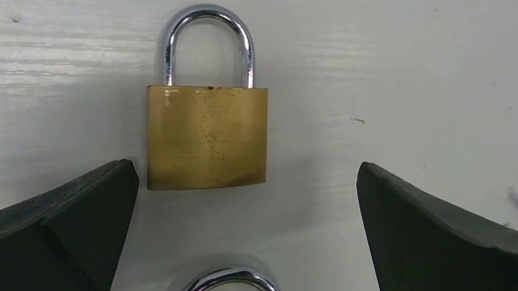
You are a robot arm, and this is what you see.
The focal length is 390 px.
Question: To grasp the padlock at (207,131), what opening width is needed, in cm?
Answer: Close to 4.7 centimetres.

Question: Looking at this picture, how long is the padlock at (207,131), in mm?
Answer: Around 74 millimetres long.

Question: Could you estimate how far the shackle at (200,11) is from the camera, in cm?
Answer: 15.7 centimetres from the camera.

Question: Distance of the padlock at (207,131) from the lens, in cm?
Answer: Its depth is about 15.0 centimetres.

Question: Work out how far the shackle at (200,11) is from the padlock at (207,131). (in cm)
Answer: Somewhere around 4.9 centimetres.

